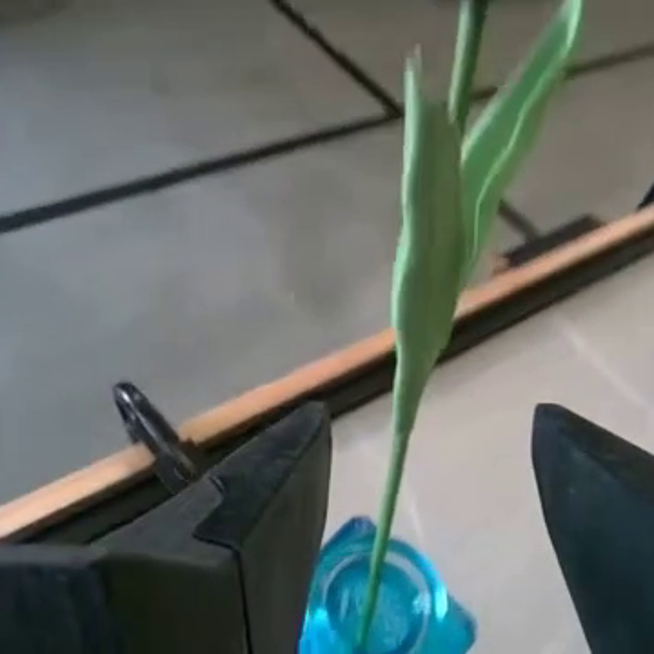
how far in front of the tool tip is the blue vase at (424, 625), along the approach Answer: The remaining forward travel before the fingers are even with the blue vase at (424, 625) is 5.3 cm.
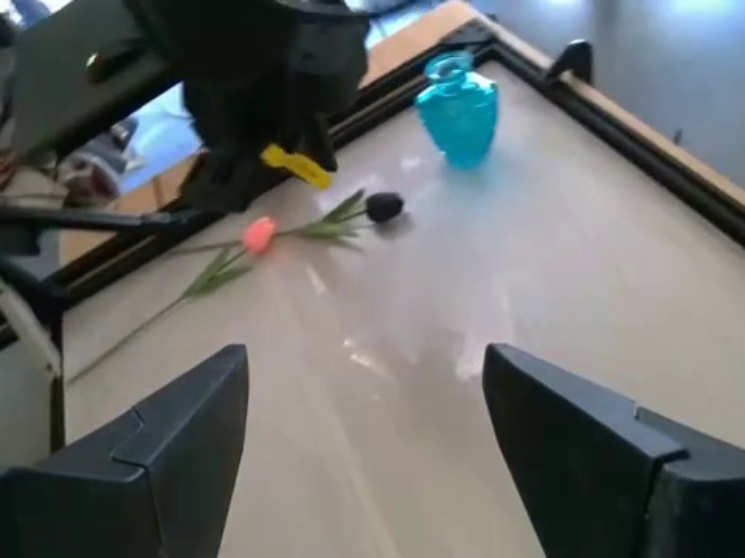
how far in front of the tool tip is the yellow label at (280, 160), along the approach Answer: The remaining forward travel before the fingers are even with the yellow label at (280, 160) is 24.6 cm.
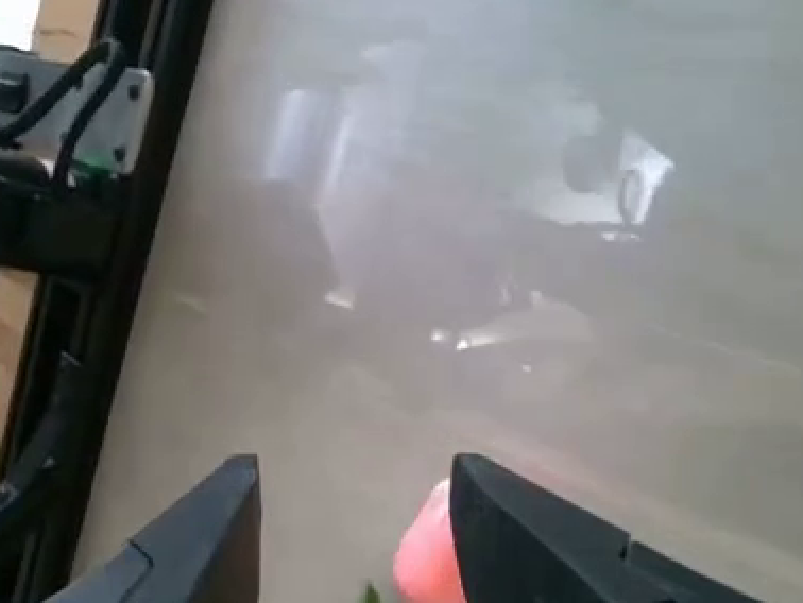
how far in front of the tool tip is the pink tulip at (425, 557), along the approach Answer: The remaining forward travel before the fingers are even with the pink tulip at (425, 557) is 8.4 cm.
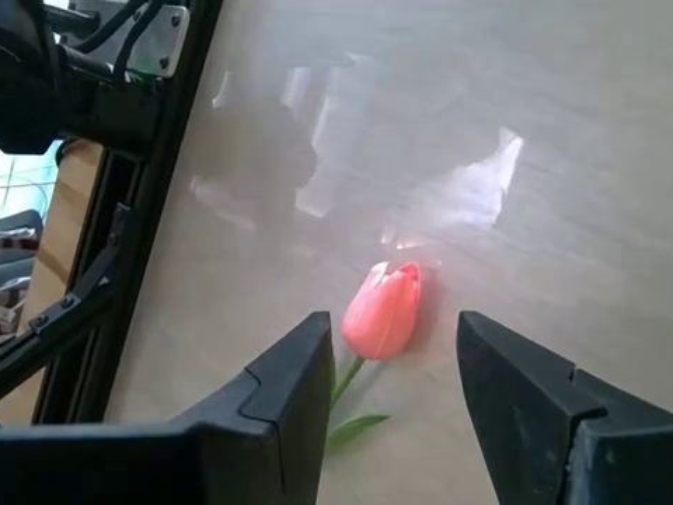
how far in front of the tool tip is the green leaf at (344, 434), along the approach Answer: The remaining forward travel before the fingers are even with the green leaf at (344, 434) is 9.5 cm.
